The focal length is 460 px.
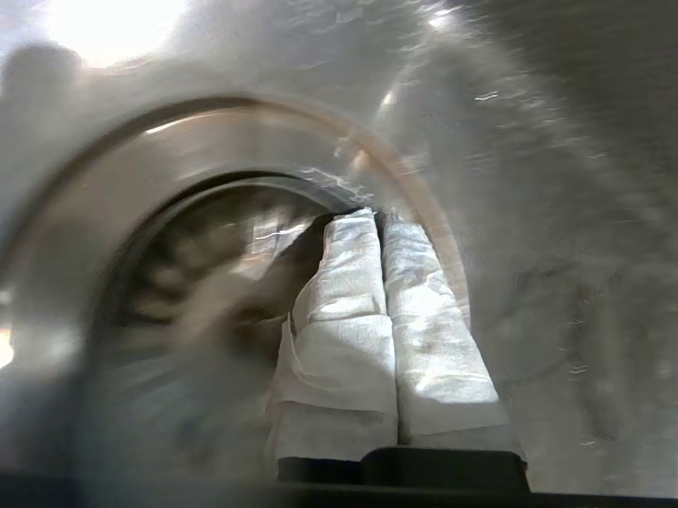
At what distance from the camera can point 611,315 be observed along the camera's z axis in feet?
0.750

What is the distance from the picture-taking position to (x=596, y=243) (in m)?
0.230

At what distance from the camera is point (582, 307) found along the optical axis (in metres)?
0.230

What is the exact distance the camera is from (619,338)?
9.03 inches

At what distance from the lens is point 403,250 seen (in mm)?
104
